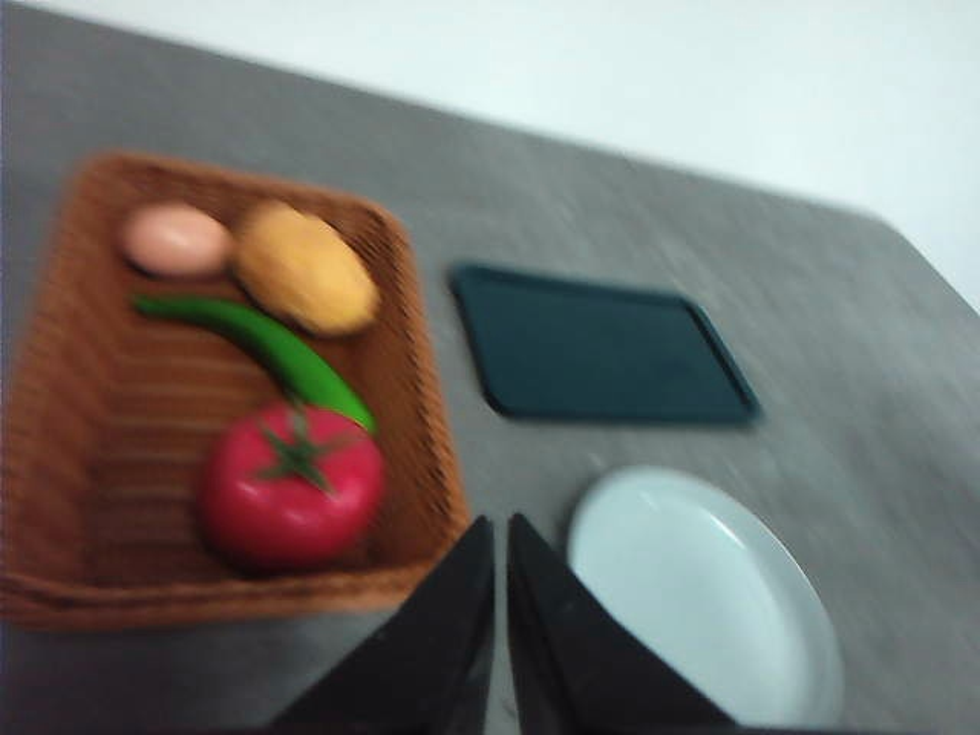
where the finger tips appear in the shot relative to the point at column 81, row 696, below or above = above
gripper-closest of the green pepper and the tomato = tomato
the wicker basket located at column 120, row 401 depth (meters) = 0.364
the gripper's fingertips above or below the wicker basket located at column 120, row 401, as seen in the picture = below
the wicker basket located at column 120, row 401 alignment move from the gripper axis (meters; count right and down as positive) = -0.200, 0.073
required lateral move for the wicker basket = left
